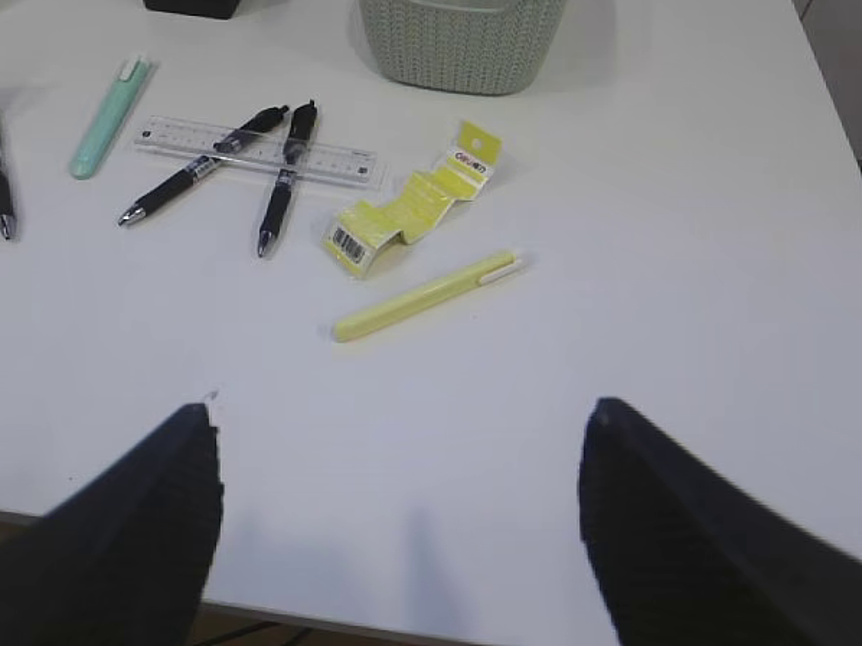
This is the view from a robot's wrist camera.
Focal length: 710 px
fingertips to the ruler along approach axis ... 0.35 meters.
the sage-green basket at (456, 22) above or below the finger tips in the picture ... Above.
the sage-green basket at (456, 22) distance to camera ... 0.47 meters.
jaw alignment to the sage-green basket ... Right 0.05 meters; up 0.03 meters.
